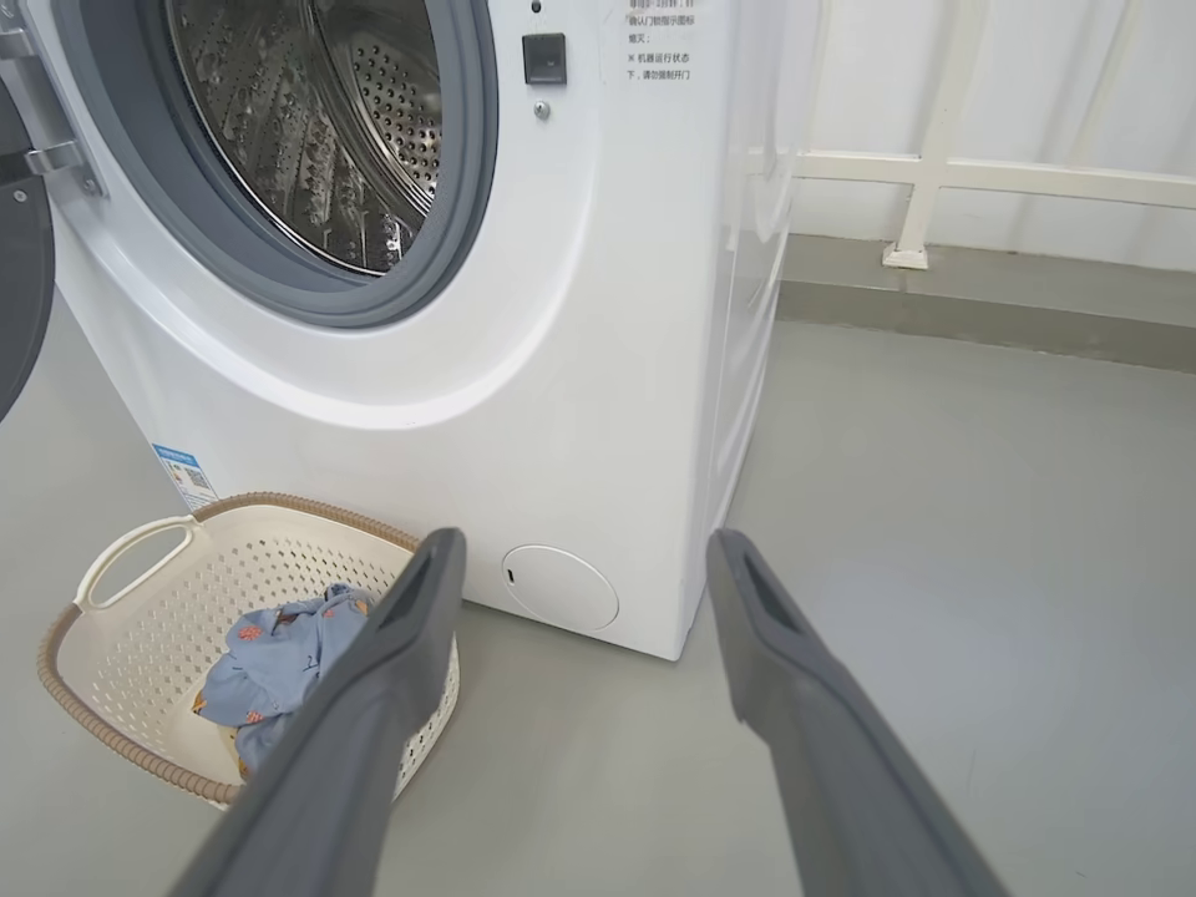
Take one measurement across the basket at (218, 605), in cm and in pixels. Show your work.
Physical span ≈ 22.8 cm
Edges: (113, 749), (298, 498)
Span in pixels = √((298 - 113)² + (749 - 498)²) = 312 px
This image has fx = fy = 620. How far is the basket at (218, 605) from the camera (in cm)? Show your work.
Distance = focal length × physical span / span in pixels = 620 × 22.8 / 312 = 45.3 cm
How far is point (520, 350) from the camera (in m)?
0.389
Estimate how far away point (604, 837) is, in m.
0.428
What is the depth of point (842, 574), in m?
0.607
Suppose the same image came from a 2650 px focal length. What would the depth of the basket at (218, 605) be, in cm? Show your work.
Distance = focal length × physical span / span in pixels = 2650 × 22.8 / 312 = 193.7 cm
